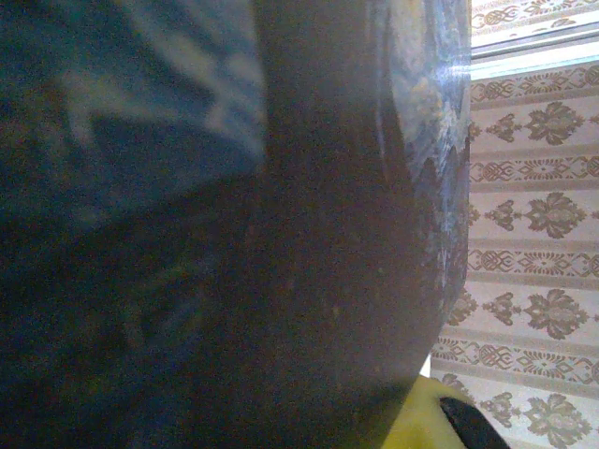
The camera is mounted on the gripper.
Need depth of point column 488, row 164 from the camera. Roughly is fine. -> 58 cm
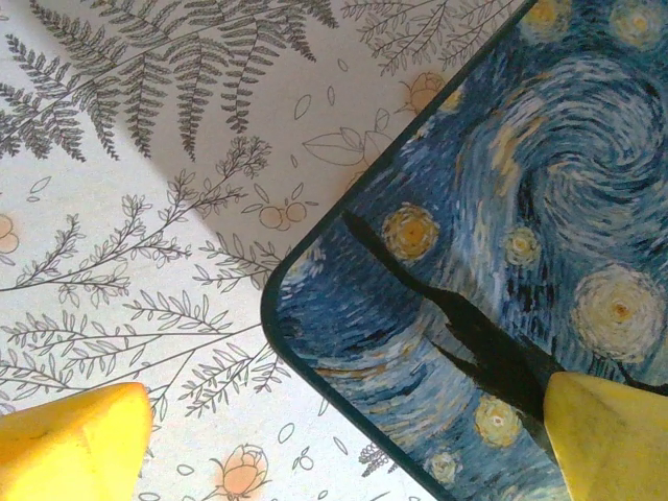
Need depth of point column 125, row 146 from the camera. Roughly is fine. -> 17 cm
